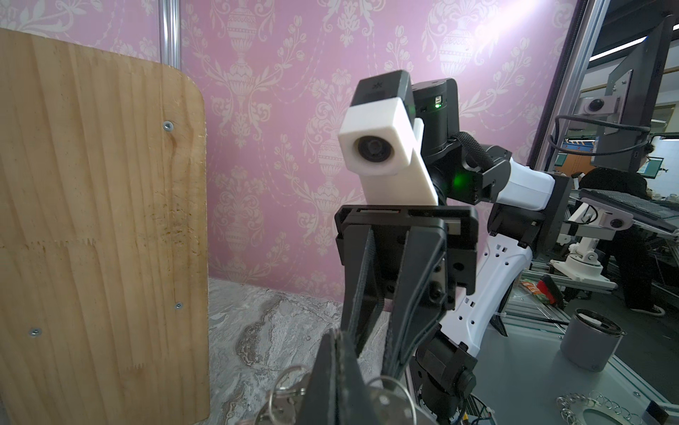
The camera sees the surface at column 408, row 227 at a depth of 15.4 centimetres.
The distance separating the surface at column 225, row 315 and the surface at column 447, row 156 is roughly 61.2 centimetres.
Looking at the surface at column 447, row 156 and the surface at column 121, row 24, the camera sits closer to the surface at column 447, row 156.
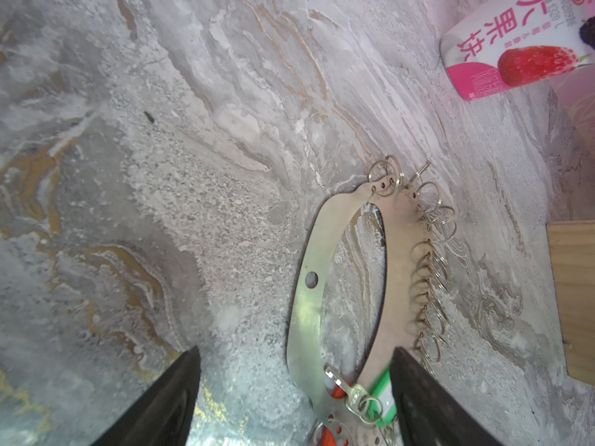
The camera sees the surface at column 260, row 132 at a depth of 13.5 centimetres.
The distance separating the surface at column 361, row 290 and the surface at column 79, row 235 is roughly 15.0 centimetres.
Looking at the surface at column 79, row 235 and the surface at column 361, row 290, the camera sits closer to the surface at column 79, row 235.
